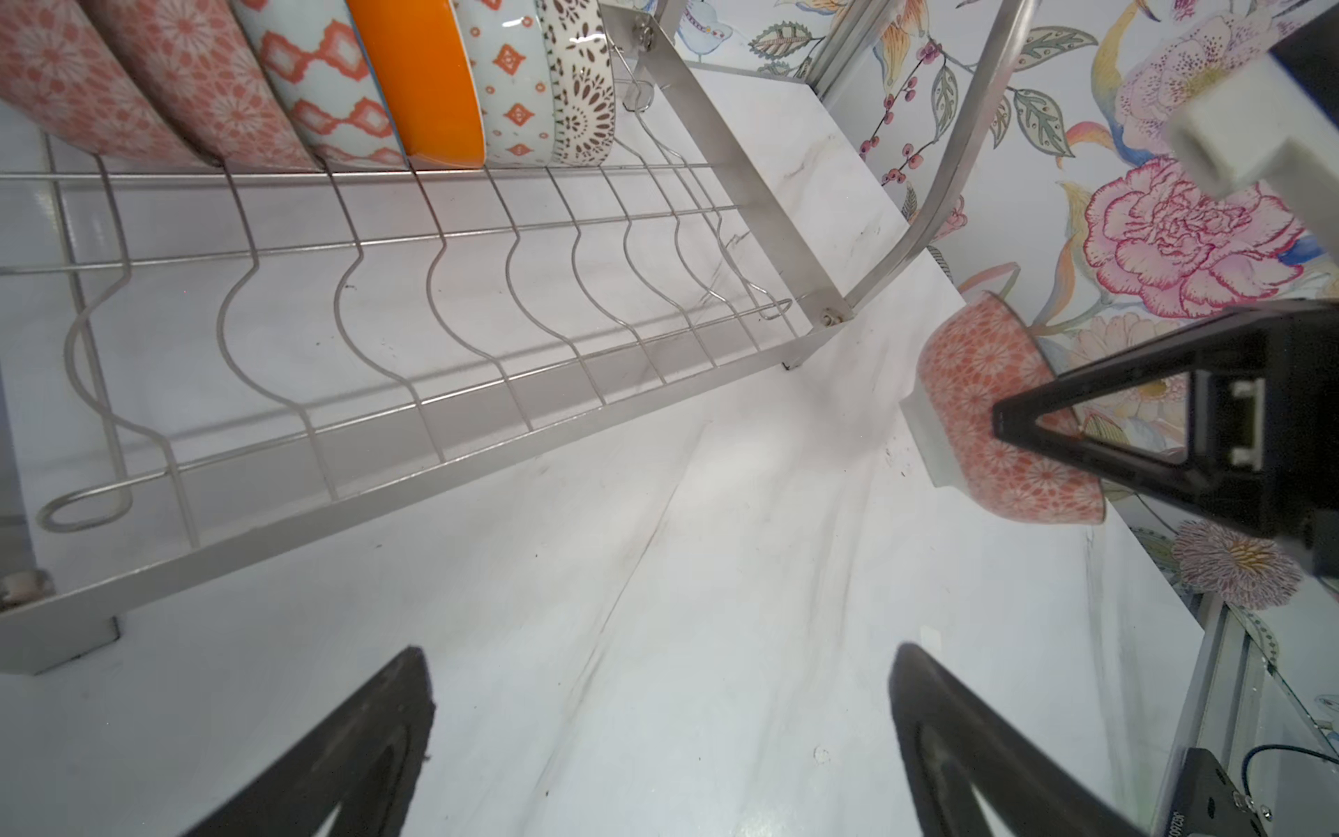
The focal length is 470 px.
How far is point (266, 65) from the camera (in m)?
0.17
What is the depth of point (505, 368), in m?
0.26
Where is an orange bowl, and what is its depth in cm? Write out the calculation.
Pixel: (406, 30)
Opposite edges: (384, 94), (468, 63)
Span in pixels = √((468 − 384)² + (94 − 63)²) = 90 px
True span ≈ 3.7 cm
Distance = focal length × true span / span in pixels = 470 × 3.7 / 90 = 19.3 cm
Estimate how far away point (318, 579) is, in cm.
18.9
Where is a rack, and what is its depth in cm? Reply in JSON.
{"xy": [337, 341], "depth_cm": 23.0}
